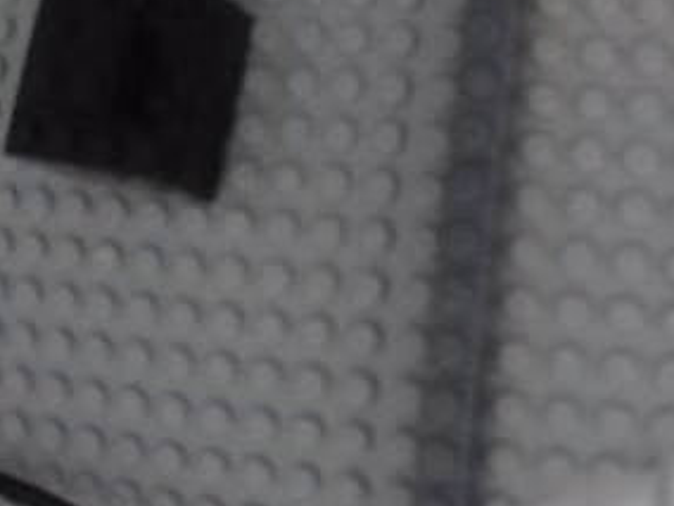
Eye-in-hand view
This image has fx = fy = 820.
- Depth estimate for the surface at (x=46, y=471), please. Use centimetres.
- 21.8cm
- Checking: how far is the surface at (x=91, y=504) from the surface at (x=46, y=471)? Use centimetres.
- 1.6cm
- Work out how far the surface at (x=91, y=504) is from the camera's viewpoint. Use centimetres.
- 21.3cm
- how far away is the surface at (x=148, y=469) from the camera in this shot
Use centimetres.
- 21.0cm
